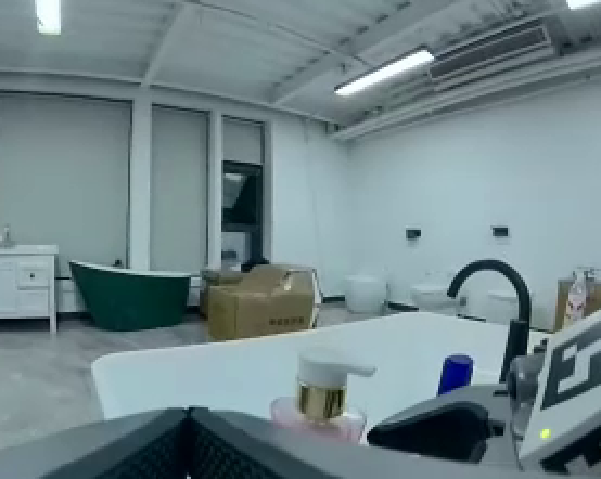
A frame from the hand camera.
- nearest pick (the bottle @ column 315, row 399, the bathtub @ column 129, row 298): bottle
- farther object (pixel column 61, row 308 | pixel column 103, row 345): pixel column 61, row 308
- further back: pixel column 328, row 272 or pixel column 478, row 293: pixel column 328, row 272
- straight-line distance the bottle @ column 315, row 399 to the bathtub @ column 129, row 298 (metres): 2.86
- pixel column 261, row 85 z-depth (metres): 3.93
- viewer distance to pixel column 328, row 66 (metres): 3.34
